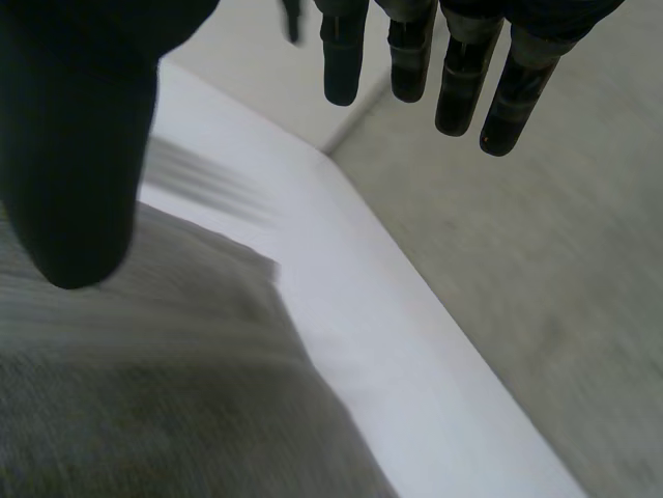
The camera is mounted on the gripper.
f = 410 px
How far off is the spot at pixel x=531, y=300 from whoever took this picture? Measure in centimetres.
61.2 cm
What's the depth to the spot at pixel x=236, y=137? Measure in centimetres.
58.5 cm
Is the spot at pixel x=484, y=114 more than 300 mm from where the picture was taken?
yes
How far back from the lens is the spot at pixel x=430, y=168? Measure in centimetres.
78.1 cm
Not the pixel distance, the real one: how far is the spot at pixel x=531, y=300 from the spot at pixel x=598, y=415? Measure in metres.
0.169 m
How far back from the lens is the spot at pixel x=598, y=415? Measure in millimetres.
528 mm
